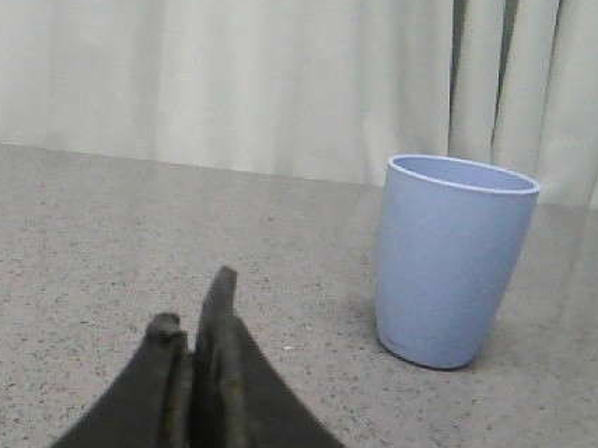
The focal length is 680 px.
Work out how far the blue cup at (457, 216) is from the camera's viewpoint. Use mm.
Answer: Around 343 mm.
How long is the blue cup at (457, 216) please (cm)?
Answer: Around 12.1 cm.
